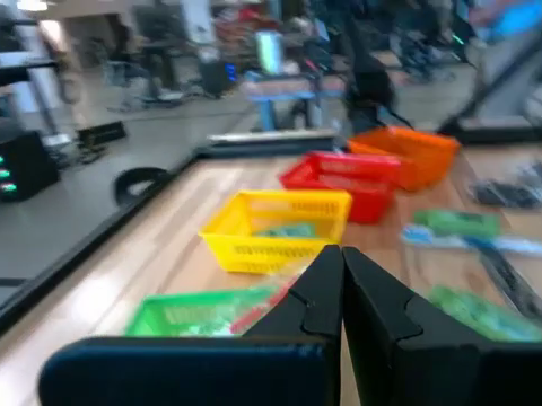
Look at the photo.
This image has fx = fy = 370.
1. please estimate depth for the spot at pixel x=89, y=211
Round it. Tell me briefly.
The distance between the lens and the spot at pixel x=89, y=211 is 2.85 m.
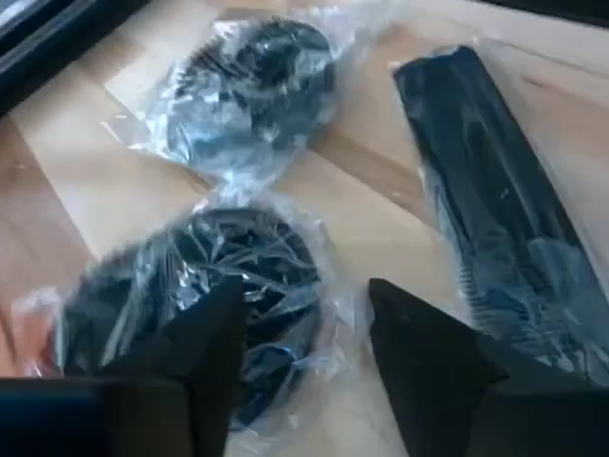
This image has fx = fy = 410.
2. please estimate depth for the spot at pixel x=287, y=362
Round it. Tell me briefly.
The distance between the lens and the spot at pixel x=287, y=362 is 0.09 m.
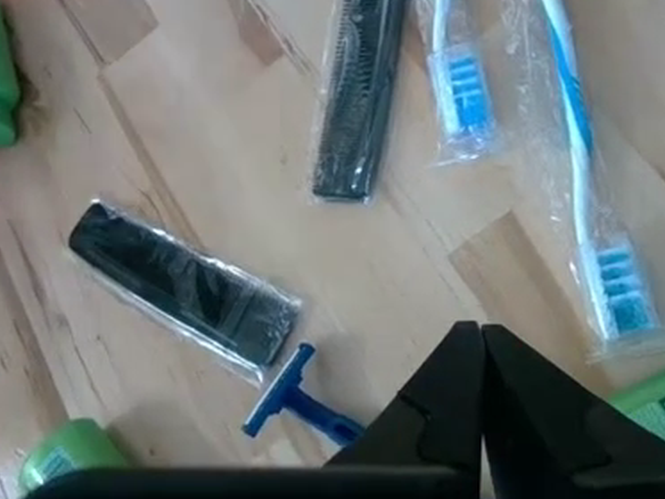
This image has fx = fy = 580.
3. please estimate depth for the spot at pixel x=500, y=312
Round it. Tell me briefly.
The distance between the lens and the spot at pixel x=500, y=312 is 0.20 m.
